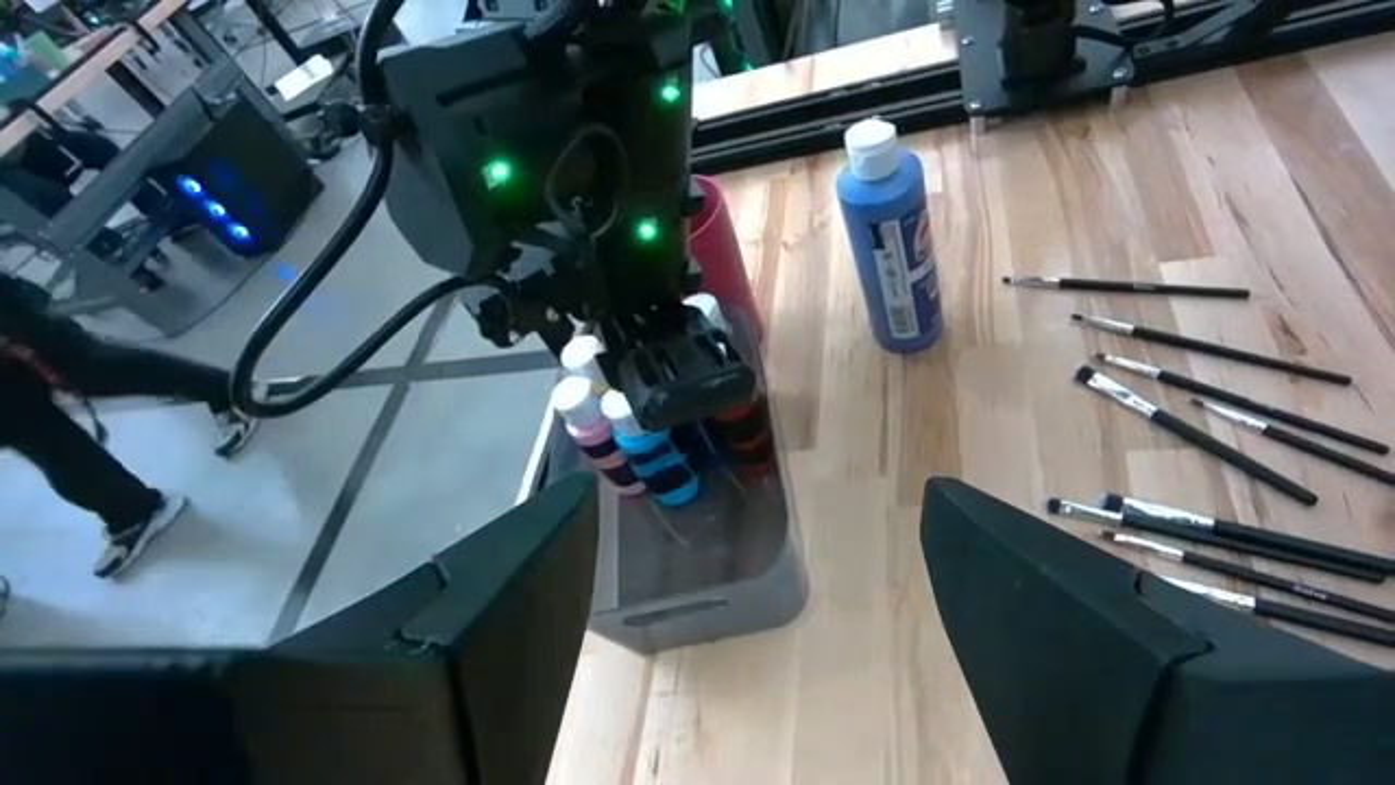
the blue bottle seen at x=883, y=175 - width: 0.047 metres.
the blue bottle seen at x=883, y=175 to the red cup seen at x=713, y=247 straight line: 0.116 metres.
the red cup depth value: 0.456 metres.
